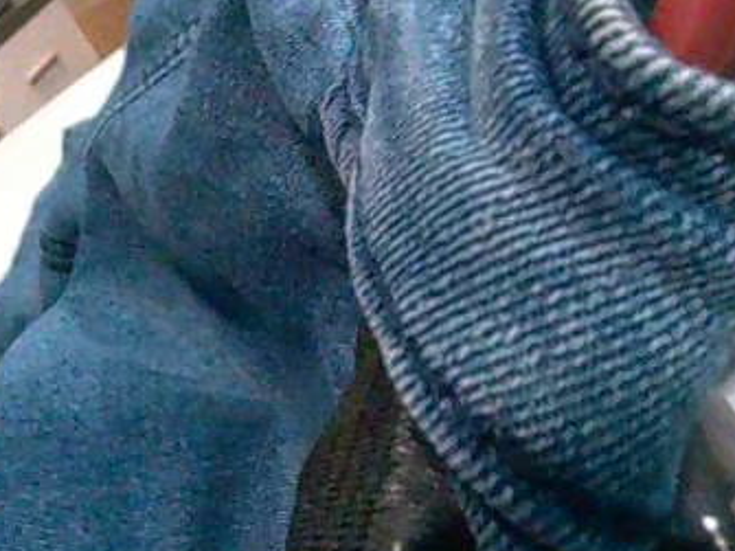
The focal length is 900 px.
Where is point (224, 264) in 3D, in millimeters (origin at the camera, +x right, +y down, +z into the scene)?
(-19, -2, 121)

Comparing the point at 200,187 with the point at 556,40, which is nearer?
the point at 556,40

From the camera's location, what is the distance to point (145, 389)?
0.110m

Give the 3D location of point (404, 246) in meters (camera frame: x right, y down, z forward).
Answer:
(0.003, -0.002, 0.061)

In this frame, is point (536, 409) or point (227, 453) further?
point (227, 453)

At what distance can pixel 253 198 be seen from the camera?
0.116 m

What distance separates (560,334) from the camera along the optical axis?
2.18 inches

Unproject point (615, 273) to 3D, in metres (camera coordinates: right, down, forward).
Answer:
(0.015, 0.000, 0.055)

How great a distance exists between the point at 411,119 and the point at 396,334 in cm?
1.6

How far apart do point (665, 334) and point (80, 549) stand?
67mm

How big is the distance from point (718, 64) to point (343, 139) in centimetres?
4.3

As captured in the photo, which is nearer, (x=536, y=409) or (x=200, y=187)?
(x=536, y=409)

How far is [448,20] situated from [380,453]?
0.108 ft

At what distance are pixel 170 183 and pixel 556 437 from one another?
80 mm

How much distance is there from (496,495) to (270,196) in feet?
0.219

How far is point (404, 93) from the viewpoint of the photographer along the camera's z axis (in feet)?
0.216

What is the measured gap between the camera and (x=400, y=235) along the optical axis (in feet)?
0.203

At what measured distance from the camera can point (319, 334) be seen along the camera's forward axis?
11.8cm

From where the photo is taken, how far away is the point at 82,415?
4.12 inches

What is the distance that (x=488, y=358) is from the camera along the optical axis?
0.185 feet

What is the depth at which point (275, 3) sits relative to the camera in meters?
0.105
